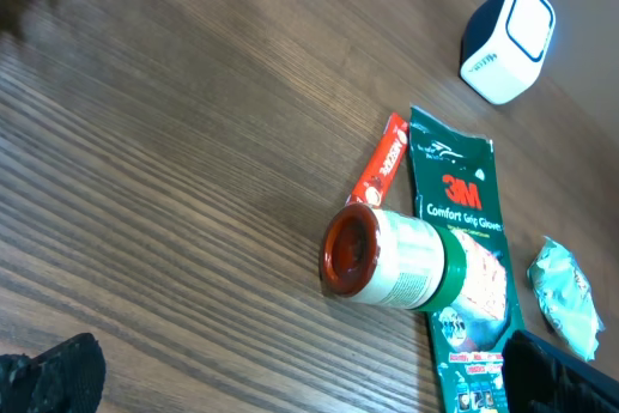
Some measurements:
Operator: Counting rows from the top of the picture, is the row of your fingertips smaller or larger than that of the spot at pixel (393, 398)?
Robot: Smaller.
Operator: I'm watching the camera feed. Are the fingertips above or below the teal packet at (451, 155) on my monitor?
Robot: Below.
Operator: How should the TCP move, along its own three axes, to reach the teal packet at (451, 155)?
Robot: Right 15.0 cm, down 4.6 cm and forward 31.5 cm.
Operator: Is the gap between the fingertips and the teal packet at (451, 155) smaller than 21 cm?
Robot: No.
